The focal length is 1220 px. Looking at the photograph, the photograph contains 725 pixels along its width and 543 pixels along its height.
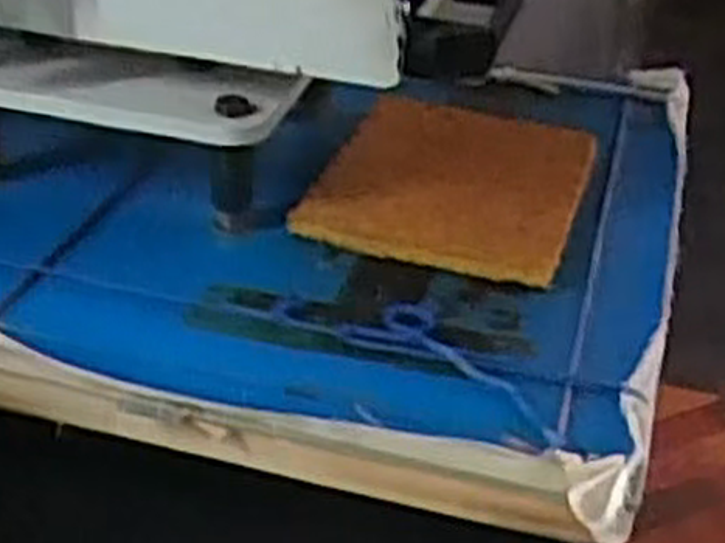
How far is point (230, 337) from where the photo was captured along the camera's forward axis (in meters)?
0.57

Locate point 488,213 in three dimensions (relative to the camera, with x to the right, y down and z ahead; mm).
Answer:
(68, -31, 665)

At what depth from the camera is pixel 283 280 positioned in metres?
0.61

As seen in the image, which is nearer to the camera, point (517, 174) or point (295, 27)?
point (295, 27)

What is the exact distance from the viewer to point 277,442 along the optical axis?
55.4cm

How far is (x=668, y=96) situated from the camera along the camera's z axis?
2.722 ft

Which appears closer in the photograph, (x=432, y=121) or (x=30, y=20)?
(x=30, y=20)

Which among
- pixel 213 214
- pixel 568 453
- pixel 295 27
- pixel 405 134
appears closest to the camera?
pixel 568 453

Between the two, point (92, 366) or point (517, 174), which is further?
point (517, 174)

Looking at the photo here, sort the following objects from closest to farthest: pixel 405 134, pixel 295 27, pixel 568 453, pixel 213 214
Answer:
pixel 568 453, pixel 295 27, pixel 213 214, pixel 405 134

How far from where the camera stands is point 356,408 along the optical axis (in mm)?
532

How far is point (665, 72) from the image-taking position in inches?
33.19

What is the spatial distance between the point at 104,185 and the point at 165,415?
0.574 ft

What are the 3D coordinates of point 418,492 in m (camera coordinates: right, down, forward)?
(0.025, 0.099, 0.547)

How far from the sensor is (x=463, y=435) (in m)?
0.52

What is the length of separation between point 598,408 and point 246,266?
0.20m

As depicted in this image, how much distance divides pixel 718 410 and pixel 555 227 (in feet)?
6.21

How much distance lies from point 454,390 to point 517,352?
4.1 centimetres

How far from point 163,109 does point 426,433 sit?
225mm

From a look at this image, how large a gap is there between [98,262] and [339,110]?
19.6 cm

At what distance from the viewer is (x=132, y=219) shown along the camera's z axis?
658 mm

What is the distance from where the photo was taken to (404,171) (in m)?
0.70

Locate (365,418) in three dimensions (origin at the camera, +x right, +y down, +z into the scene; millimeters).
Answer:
(1, 64, 531)
